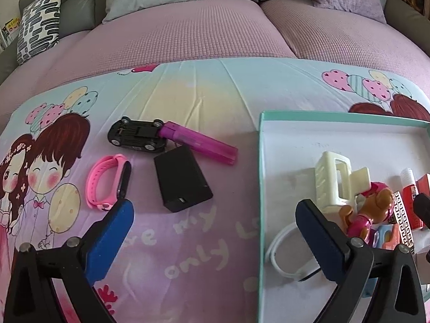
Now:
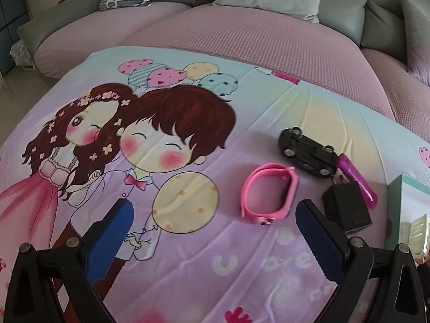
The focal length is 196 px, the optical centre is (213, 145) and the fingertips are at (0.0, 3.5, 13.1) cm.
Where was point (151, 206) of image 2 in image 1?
[47, 218]
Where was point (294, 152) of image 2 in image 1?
[118, 140]
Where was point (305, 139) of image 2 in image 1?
[132, 123]
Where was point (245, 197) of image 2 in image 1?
[89, 191]
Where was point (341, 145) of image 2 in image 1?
[187, 110]
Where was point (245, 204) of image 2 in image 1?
[89, 198]
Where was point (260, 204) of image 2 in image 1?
[103, 194]
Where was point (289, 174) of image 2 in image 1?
[118, 161]
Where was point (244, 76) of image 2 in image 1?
[104, 86]
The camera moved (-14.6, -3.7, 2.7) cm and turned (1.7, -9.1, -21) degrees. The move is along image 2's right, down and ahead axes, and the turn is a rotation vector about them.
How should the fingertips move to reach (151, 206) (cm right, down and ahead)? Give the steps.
Same point in image 1: (47, 218)
Lens distortion: too large to triangulate
Estimated depth ≈ 17.7 cm
Right of the camera ≈ -6.0 cm
Down from the camera ≈ 5.9 cm
Offset = (right, down, depth) - fingertips = (-6.0, 5.9, 17.7) - (0.0, 3.5, 13.1) = (-6.0, 2.4, 4.6) cm
Would closing now pinch that exact spot? no
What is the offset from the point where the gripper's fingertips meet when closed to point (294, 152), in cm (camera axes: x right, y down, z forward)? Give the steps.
Same point in image 1: (118, 140)
Lens distortion: too large to triangulate
Estimated depth ≈ 18.5 cm
Right of the camera ≈ 8.2 cm
Down from the camera ≈ 0.7 cm
Offset = (right, down, depth) - fingertips = (8.2, 0.7, 18.5) - (0.0, 3.5, 13.1) = (8.2, -2.8, 5.4) cm
Would closing now pinch that exact spot? no
